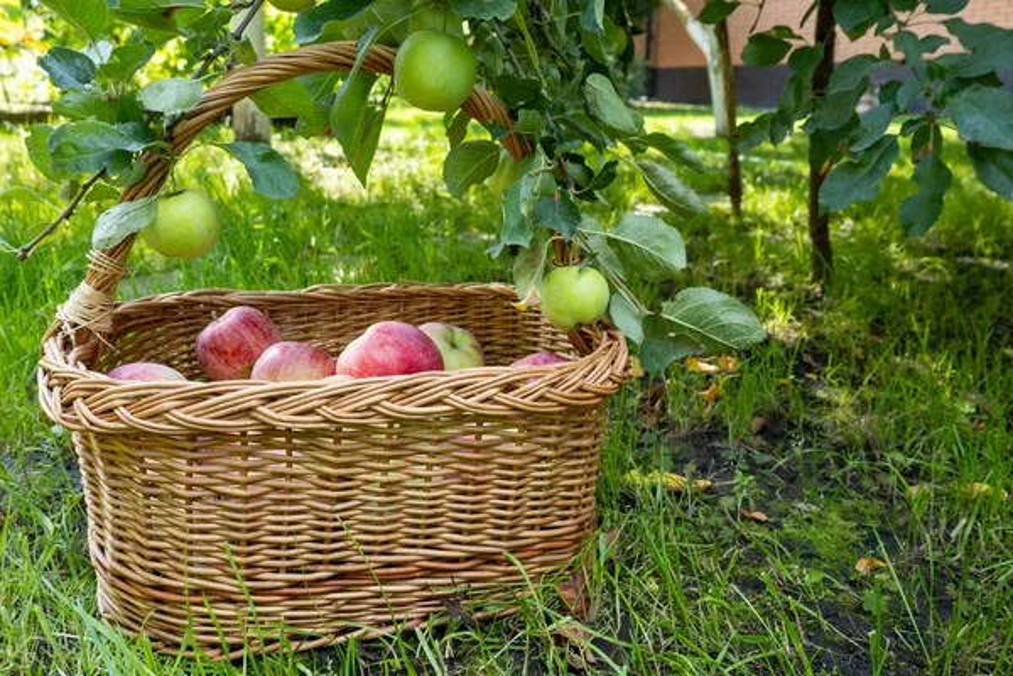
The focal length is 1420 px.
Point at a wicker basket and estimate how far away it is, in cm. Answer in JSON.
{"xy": [318, 453], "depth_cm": 105.5}
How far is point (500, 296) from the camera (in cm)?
139.7
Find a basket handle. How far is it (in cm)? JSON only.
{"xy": [200, 117], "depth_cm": 108.5}
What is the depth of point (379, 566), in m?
1.106
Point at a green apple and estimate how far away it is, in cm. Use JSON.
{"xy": [184, 225], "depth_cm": 108.0}
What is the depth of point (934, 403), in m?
1.441
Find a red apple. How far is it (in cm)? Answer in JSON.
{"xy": [389, 352], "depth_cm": 118.7}
